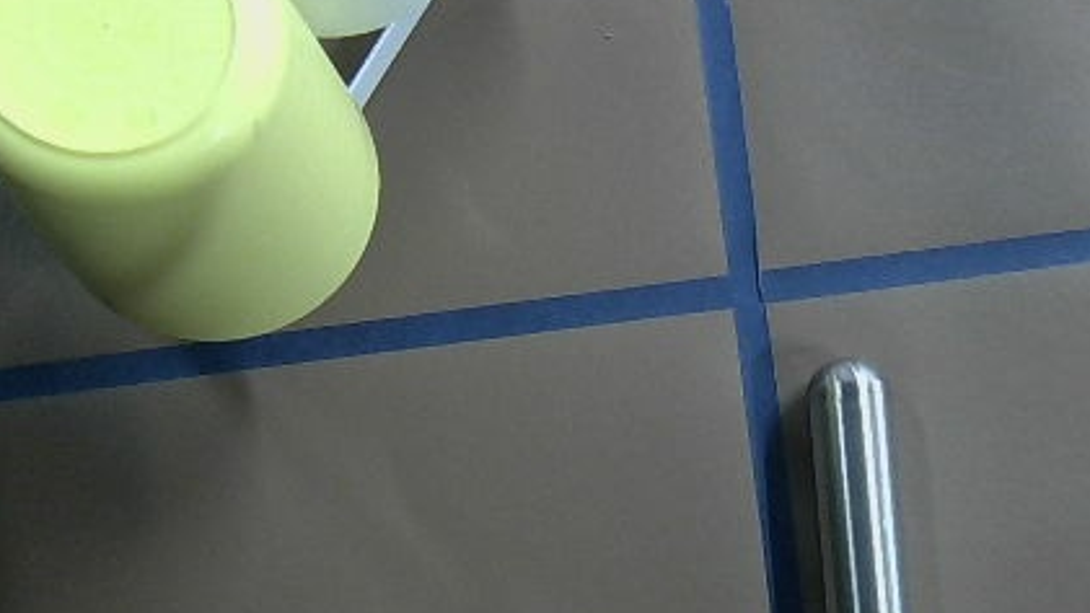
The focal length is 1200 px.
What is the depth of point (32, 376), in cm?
35.4
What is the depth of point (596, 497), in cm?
35.5
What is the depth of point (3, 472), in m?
0.355
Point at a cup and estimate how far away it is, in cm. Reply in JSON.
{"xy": [128, 65], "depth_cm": 19.8}
